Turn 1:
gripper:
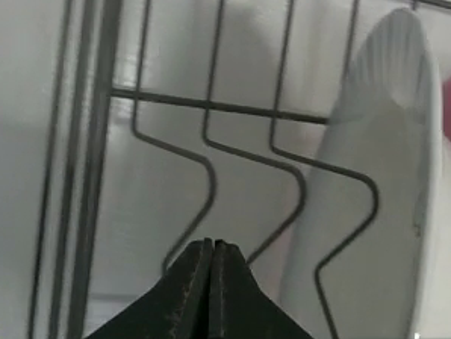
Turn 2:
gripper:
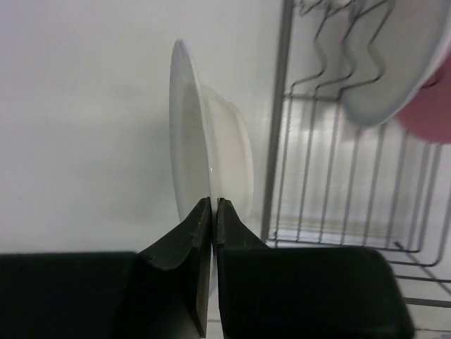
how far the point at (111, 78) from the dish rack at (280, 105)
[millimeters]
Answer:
231 millimetres
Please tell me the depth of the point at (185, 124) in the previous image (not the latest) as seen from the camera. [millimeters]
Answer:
266 millimetres
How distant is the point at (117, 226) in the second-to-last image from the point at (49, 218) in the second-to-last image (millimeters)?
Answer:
29 millimetres
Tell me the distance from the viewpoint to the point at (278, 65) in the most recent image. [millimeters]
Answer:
366 millimetres
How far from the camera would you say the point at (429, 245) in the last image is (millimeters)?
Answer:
397 millimetres
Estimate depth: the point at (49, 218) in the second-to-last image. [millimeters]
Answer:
256 millimetres
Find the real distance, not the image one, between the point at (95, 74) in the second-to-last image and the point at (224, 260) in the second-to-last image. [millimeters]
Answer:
149 millimetres
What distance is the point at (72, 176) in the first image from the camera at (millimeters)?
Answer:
255 millimetres
